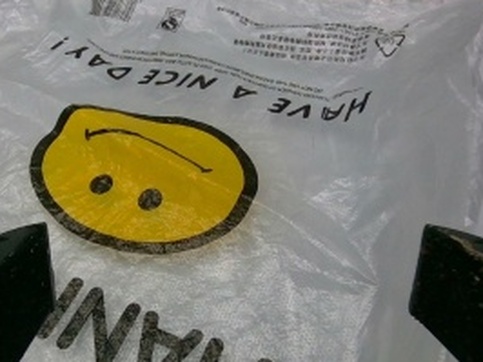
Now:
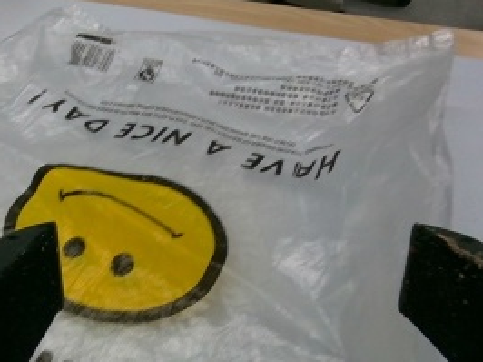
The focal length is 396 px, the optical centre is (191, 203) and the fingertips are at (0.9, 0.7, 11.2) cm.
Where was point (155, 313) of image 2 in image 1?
[184, 244]
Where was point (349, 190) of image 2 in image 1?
[381, 127]
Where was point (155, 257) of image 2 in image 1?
[184, 191]
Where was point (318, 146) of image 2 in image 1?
[347, 90]
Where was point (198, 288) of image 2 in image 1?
[229, 220]
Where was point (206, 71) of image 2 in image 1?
[230, 20]
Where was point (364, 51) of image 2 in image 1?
out of view
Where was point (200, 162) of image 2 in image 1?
[226, 106]
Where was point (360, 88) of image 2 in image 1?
[390, 33]
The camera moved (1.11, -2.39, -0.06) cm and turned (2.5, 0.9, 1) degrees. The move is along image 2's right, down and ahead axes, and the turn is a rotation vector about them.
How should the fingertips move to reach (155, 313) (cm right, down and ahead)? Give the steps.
Same point in image 1: (184, 244)
Lens distortion: small
Corrected for the turn = (184, 244) rotated by (-2.5, -0.9, -1) degrees = (179, 262)
Parallax in y = 262 - 313 = -51 px
Pixels from centre = 262 - 203 = 59 px
Depth = (focal length * move down - pixels from centre * move ahead) / parallax = (396 * (-2.39) - 59 * (-0.06)) / (-51) = (-946.44 - (-3.54)) / (-51) = -942.9 / (-51) = 18.5 cm
Right of the camera = (x - centre x) * depth / focal length = (155 - 191) * 18.5 / 396 = -1.7 cm
Down from the camera = (y - centre y) * depth / focal length = (313 - 203) * 18.5 / 396 = 5.1 cm
Offset = (right, down, depth) - fingertips = (-1.7, 5.1, 18.5) - (0.9, 0.7, 11.2) = (-2.6, 4.4, 7.3) cm
Would closing now pinch that exact spot? no
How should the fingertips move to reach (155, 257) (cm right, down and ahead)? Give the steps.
Same point in image 1: (184, 191)
Lens distortion: small
Corrected for the turn = (184, 191) rotated by (-2.5, -0.9, -1) degrees = (178, 208)
Parallax in y = 208 - 257 = -49 px
Pixels from centre = 208 - 203 = 5 px
Depth = (focal length * move down - pixels from centre * move ahead) / parallax = (396 * (-2.39) - 5 * (-0.06)) / (-49) = (-946.44 - (-0.3)) / (-49) = -946.14 / (-49) = 19.3 cm
Right of the camera = (x - centre x) * depth / focal length = (155 - 191) * 19.3 / 396 = -1.8 cm
Down from the camera = (y - centre y) * depth / focal length = (257 - 203) * 19.3 / 396 = 2.6 cm
Offset = (right, down, depth) - fingertips = (-1.8, 2.6, 19.3) - (0.9, 0.7, 11.2) = (-2.7, 1.9, 8.1) cm
Would closing now pinch that exact spot? no
